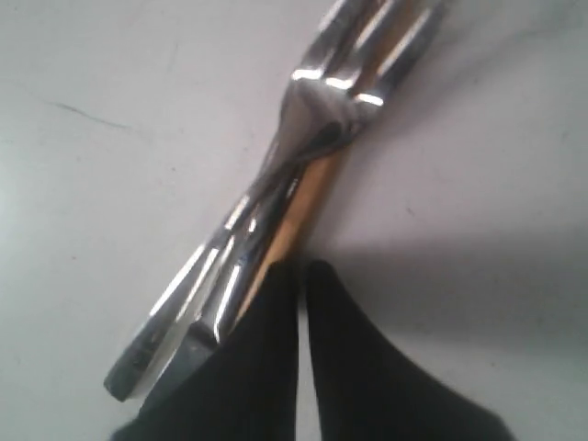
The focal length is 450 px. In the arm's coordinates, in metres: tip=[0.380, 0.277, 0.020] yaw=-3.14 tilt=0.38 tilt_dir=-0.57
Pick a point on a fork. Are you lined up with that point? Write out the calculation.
Fork: pixel (347, 73)
Where the gripper would land: (302, 305)
Offset right in the picture ≈ 0.012 m
Offset up in the picture ≈ 0.064 m
Picture right, in the arm's axes = (cos(yaw), sin(yaw)) = (cos(-3.14), sin(-3.14)) = (-1.000, -0.002)
Picture up, in the arm's axes = (-sin(yaw), cos(yaw)) = (0.002, -1.000)
Move = offset right · picture right + offset up · picture up = 0.012 · (-1.000, -0.002) + 0.064 · (0.002, -1.000) = (-0.012, -0.064) m
New position = tip + move = (0.380, 0.277) + (-0.012, -0.064) = (0.368, 0.213) m
Length of the move = √((-0.012)² + (-0.064)²) = 0.065 m
Lined up (within 0.02 m)? 0.065 ≥ 0.02, so no
